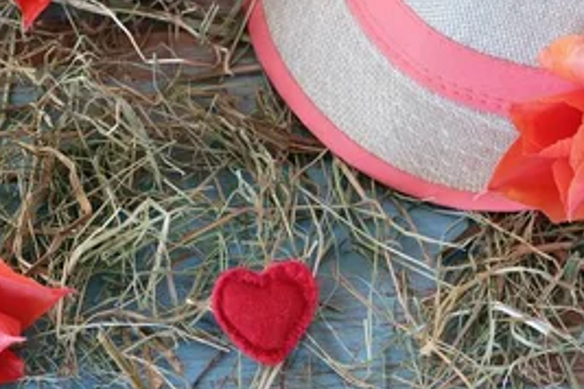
what depth is the red felt heart @ x=265, y=309 at
=> 60.6 centimetres.
Hey, how wide's the red felt heart @ x=265, y=309?
=> 3.0 centimetres.
